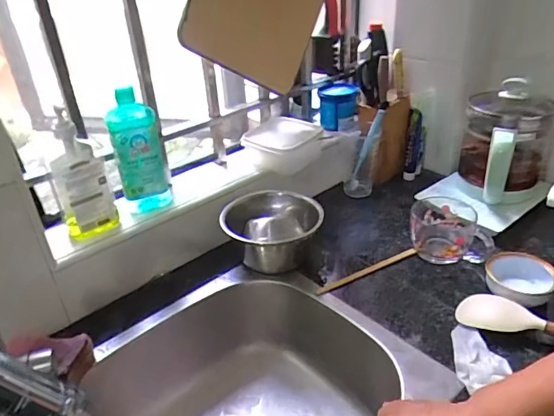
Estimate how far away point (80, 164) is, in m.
0.662
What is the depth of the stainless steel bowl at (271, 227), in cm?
81.4
